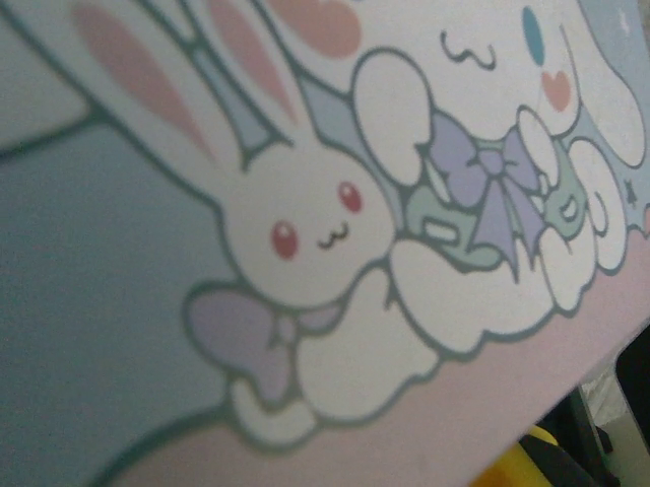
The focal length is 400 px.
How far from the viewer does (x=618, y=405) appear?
49.6 centimetres
